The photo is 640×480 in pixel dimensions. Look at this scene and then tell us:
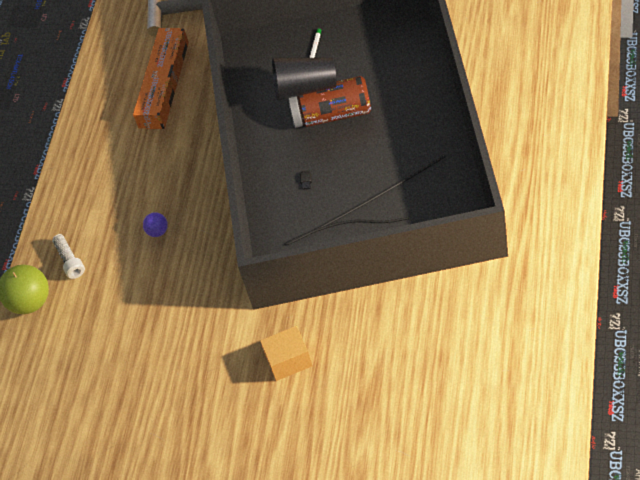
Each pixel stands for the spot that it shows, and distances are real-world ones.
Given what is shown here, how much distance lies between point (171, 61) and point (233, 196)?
40.2 cm

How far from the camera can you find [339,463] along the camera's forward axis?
6.651 ft

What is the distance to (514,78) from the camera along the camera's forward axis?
7.823ft

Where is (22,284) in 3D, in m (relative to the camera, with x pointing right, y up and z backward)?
(-0.460, -0.069, -2.207)

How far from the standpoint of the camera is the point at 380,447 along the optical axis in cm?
203.2

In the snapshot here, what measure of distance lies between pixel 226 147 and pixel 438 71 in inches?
16.33

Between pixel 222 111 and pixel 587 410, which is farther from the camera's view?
pixel 222 111

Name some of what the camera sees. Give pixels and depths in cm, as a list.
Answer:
- cup [302, 76]: 229.7 cm
- block [286, 353]: 209.2 cm

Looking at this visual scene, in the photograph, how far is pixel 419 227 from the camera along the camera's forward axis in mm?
2093

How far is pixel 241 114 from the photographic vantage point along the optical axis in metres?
2.43

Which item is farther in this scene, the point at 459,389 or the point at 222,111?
the point at 222,111

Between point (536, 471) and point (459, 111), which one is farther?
point (459, 111)

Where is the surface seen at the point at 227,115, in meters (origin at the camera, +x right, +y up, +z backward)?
(-0.151, 0.204, -2.336)

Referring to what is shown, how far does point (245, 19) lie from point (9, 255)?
3.964 ft

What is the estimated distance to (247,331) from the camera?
85.75 inches

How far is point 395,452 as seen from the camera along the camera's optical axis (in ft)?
6.64

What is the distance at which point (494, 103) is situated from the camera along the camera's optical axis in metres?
2.36

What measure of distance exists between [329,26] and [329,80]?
23.4cm
